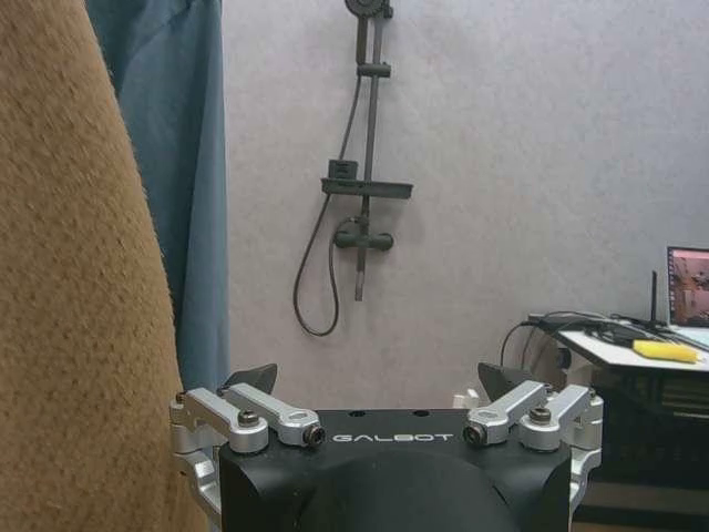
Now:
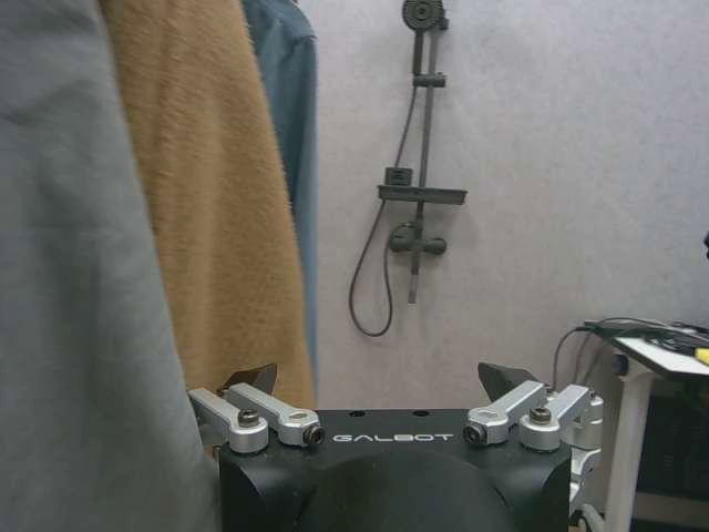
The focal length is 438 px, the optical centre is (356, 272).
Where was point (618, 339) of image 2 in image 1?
[561, 333]
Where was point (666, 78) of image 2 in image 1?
[602, 76]
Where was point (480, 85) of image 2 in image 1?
[425, 77]
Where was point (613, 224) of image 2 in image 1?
[555, 219]
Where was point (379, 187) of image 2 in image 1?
[323, 181]
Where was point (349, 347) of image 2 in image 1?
[294, 347]
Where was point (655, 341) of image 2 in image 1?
[595, 334]
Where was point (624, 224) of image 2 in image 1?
[565, 219]
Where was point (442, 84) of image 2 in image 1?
[387, 75]
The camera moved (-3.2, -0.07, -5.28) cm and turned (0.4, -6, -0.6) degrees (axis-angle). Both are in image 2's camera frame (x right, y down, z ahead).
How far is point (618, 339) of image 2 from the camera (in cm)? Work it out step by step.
In image 1: (561, 333)
Lens distortion: small
Without the rotation = (561, 333) rotated by (-0.4, 6, 0.6) degrees = (620, 342)
Disparity in y = 342 - 339 = 3 px, too small to triangulate
Estimated depth ≈ 118.0 cm
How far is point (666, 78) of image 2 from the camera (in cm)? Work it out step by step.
In image 1: (602, 76)
Lens distortion: small
Without the rotation = (602, 76) rotated by (-0.4, 6, 0.6) degrees = (668, 69)
Disparity in y = 69 - 78 = -9 px, too small to triangulate
Estimated depth ≈ 133.4 cm
